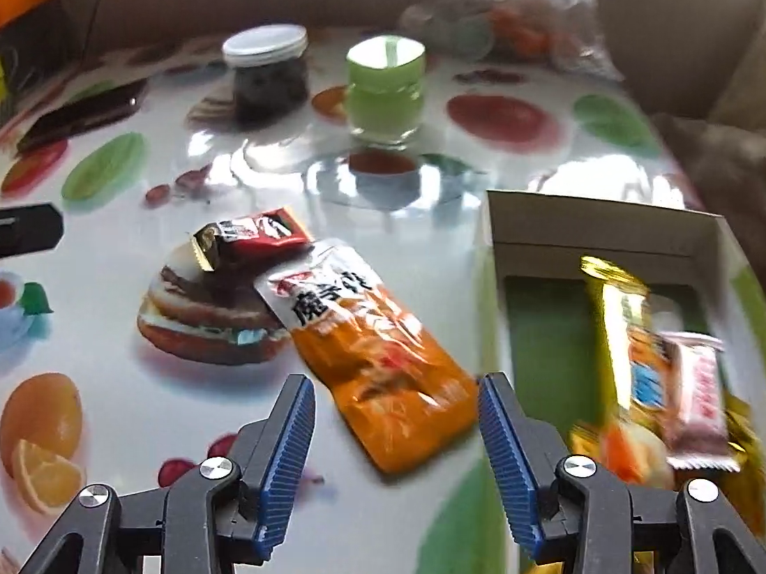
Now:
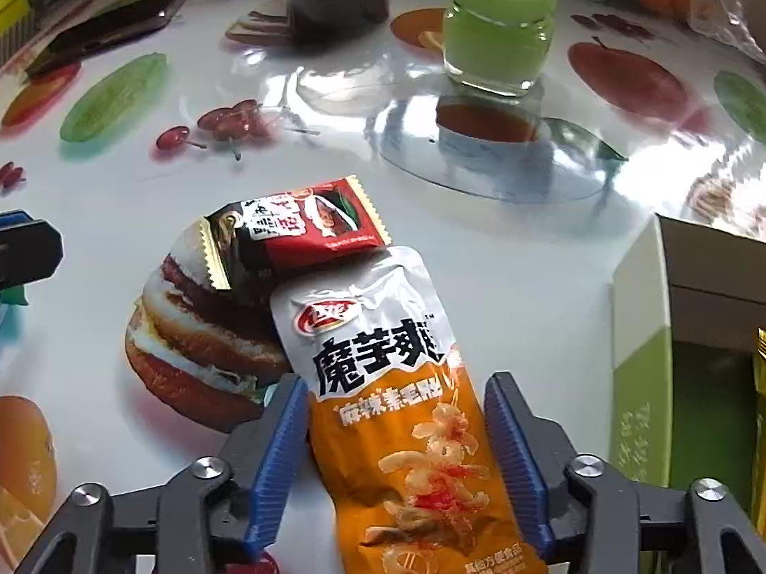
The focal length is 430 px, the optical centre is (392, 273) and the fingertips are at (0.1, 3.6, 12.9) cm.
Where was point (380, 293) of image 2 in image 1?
[325, 263]
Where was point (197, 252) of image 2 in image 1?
[186, 259]
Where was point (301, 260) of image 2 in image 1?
[258, 254]
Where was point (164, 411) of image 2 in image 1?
[169, 358]
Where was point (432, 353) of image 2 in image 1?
[366, 287]
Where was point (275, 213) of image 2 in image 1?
[239, 226]
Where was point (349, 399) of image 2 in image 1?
[321, 320]
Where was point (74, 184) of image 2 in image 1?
[81, 229]
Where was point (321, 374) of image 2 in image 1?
[300, 314]
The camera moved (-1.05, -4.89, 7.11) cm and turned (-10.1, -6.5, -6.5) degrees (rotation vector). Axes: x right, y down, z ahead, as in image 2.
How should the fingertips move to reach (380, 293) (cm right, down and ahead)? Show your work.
In image 1: (325, 263)
Lens distortion: small
With the camera's turn undone = (325, 263) rotated by (10.1, 6.5, 6.5) degrees = (379, 182)
Parallax in y = 182 - 293 = -111 px
Pixels from centre = 182 - 273 = -91 px
Depth = (focal length * move down - pixels from centre * move ahead) / parallax = (430 * (-4.89) - (-91) * 7.11) / (-111) = (-2102.7 - (-647.01)) / (-111) = -1455.69 / (-111) = 13.1 cm
Right of the camera = (x - centre x) * depth / focal length = (380 - 392) * 13.1 / 430 = -0.4 cm
Down from the camera = (y - centre y) * depth / focal length = (293 - 273) * 13.1 / 430 = 0.6 cm
Offset = (right, down, depth) - fingertips = (-0.4, 0.6, 13.1) - (0.1, 3.6, 12.9) = (-0.5, -3.0, 0.2) cm
Between the fingers? no
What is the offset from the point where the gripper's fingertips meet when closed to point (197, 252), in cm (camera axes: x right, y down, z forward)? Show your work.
In image 1: (186, 259)
Lens distortion: large, but it has little effect on this depth
With the camera's turn undone = (186, 259) rotated by (10.1, 6.5, 6.5) degrees = (246, 164)
Parallax in y = 164 - 252 = -88 px
Pixels from centre = 164 - 273 = -109 px
Depth = (focal length * move down - pixels from centre * move ahead) / parallax = (430 * (-4.89) - (-109) * 7.11) / (-88) = (-2102.7 - (-774.99)) / (-88) = -1327.71 / (-88) = 15.1 cm
Right of the camera ~ -7.4 cm
Down from the camera ~ -0.8 cm
Offset = (right, down, depth) - fingertips = (-7.4, -0.8, 15.1) - (0.1, 3.6, 12.9) = (-7.5, -4.4, 2.2) cm
Between the fingers? no
